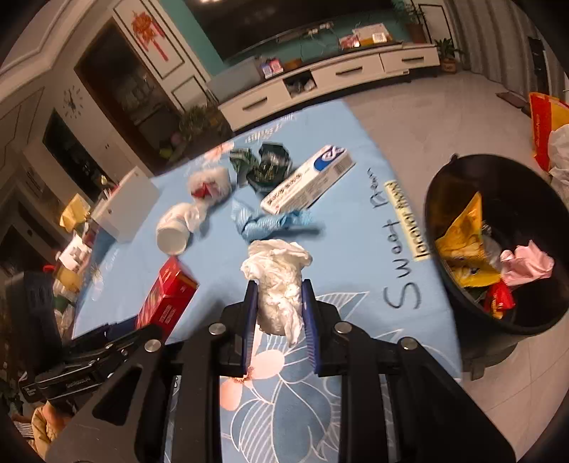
whats closer to the camera the surface at x=145, y=90 or the surface at x=378, y=227
Answer:
surface at x=378, y=227
whats closer to the camera the surface at x=214, y=307 or the surface at x=371, y=75
Answer:
surface at x=214, y=307
whats closer to the camera the surface at x=306, y=46 or the surface at x=272, y=138
Answer:
surface at x=272, y=138
